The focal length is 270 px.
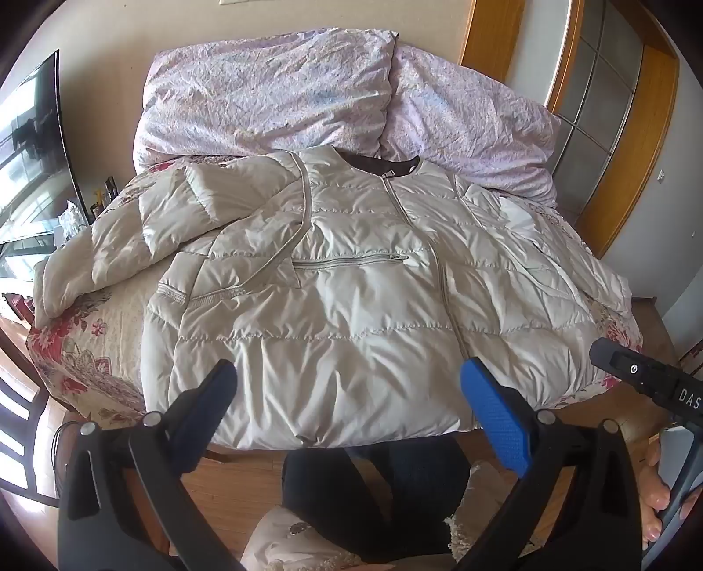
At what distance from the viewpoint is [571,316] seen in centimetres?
28.6

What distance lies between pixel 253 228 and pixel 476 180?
1.811 ft

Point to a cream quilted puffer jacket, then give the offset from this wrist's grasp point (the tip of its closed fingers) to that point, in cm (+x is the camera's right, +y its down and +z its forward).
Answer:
(352, 290), offset (0.2, -3.1, 13.1)

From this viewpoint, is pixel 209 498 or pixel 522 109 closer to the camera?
pixel 522 109

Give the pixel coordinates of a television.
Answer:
(31, 145)

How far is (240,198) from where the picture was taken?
346mm

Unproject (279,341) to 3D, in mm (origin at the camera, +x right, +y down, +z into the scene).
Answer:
(-58, 46, 214)

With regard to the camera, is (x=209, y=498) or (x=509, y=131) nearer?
(x=509, y=131)

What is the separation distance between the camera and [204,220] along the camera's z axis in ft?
0.975

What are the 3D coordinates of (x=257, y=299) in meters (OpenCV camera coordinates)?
(-0.087, 0.012, 0.244)

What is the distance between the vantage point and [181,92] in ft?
1.398

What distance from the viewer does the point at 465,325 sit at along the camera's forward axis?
257 mm

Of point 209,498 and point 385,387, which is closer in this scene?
point 385,387

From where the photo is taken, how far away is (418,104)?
0.515 metres

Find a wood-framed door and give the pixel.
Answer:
[615,110]

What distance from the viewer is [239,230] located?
0.303m

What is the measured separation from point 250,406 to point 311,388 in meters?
0.048

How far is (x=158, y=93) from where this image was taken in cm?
41.5

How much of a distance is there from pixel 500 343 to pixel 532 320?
0.075 metres

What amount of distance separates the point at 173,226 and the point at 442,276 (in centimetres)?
33.7
